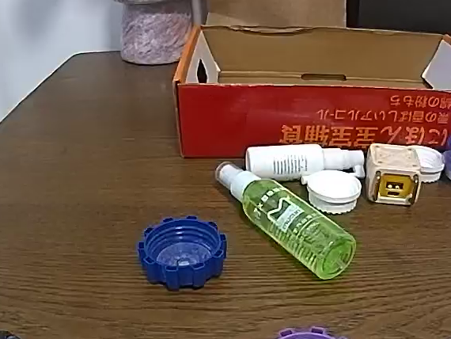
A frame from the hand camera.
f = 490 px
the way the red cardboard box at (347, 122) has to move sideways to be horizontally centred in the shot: left.
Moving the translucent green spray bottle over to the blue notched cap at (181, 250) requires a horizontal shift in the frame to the left.
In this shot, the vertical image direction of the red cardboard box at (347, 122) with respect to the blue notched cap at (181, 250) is up.
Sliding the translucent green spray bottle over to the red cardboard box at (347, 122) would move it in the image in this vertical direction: up.
